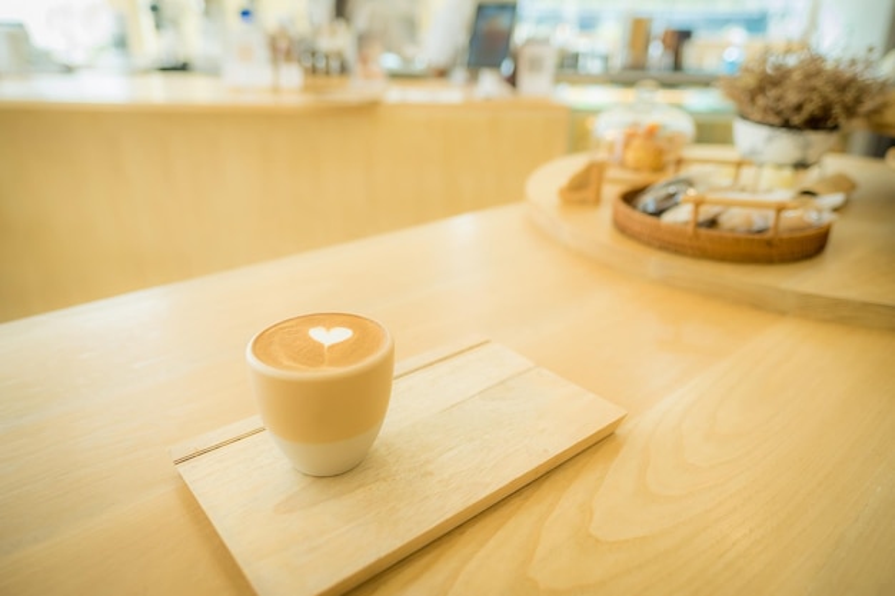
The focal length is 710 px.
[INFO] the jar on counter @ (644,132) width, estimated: 18.4 centimetres
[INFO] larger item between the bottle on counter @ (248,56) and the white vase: the bottle on counter
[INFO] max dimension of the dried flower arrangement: 26.0 centimetres
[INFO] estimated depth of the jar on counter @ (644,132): 122.3 centimetres
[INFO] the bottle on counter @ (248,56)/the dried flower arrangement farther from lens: the bottle on counter
